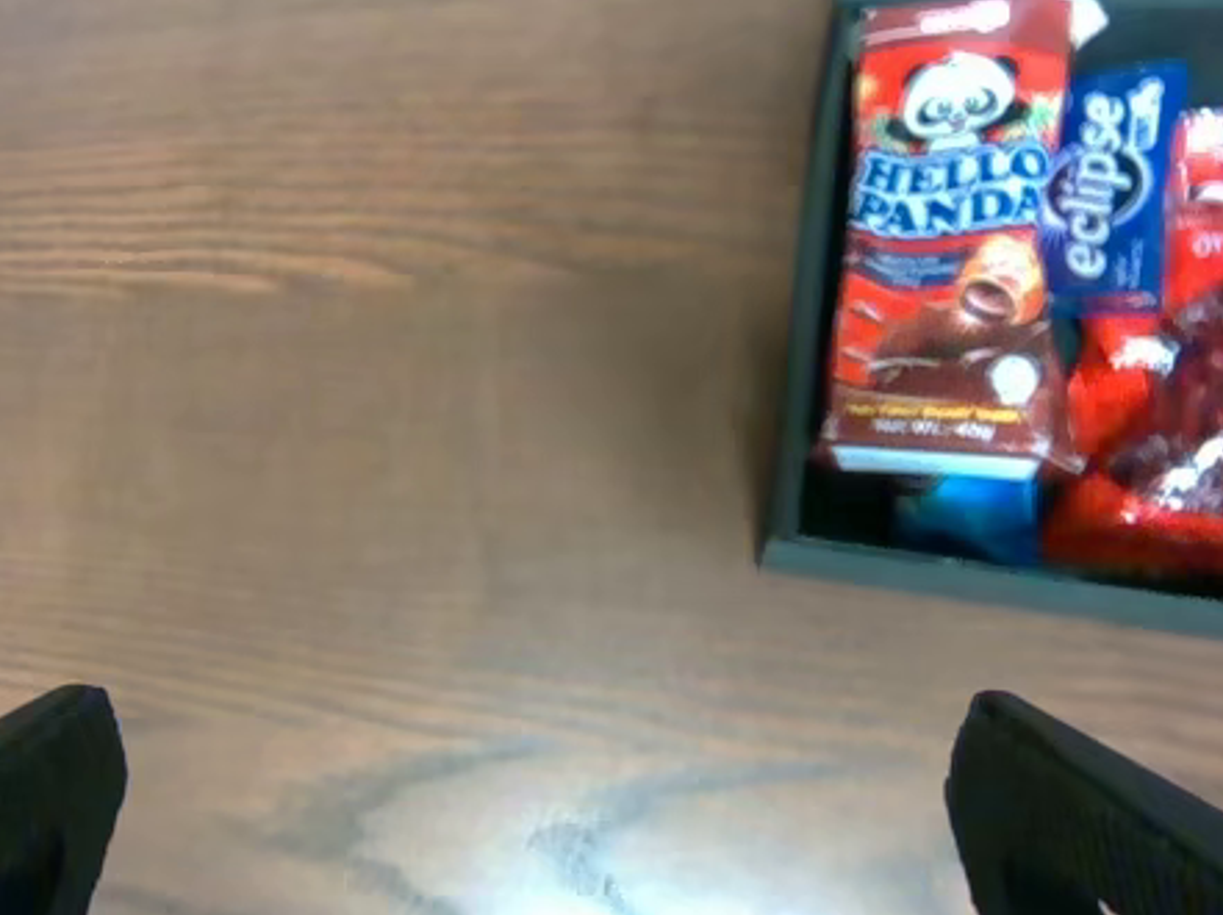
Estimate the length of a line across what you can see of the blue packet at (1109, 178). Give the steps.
Real span: about 8.1 cm
Opposite edges: (1093, 313), (1123, 71)
Apparent span = sqrt((1123 - 1093)^2 + (313 - 71)^2) = 244 px
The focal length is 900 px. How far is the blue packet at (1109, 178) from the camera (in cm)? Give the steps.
Depth = focal length * real span / apparent span = 900 * 8.1 / 244 = 29.9 cm
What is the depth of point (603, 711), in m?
0.323
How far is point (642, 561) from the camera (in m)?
0.334
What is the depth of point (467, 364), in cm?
36.7
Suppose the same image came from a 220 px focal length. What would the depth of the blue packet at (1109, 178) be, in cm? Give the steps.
Depth = focal length * real span / apparent span = 220 * 8.1 / 244 = 7.3 cm
